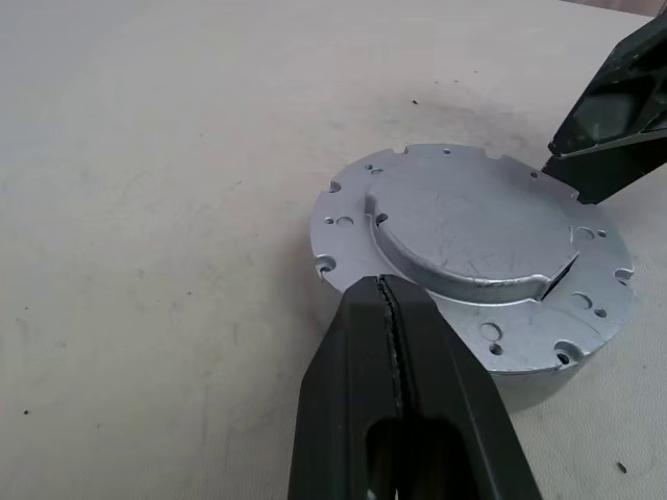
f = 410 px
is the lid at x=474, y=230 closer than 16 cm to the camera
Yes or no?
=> Yes.
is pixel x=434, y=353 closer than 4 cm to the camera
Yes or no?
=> No.
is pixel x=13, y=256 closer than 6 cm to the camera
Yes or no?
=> No.
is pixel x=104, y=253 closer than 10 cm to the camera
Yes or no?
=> No.
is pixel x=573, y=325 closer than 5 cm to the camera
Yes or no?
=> No.
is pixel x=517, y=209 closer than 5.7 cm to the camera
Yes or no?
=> No.
